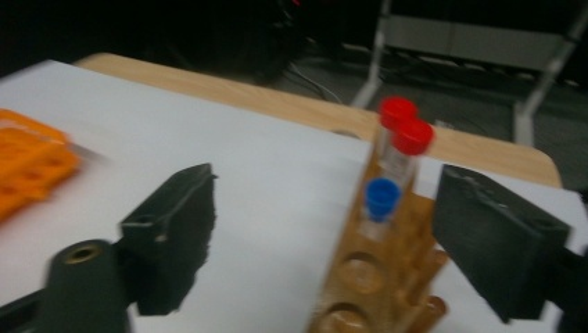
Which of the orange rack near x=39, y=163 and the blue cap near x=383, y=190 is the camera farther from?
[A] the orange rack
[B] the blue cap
[A]
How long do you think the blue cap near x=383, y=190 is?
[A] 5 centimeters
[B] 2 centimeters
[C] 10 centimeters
[B]
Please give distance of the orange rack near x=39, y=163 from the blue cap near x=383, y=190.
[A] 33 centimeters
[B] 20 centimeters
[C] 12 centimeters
[A]
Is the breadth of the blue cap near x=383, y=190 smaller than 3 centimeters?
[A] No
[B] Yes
[B]
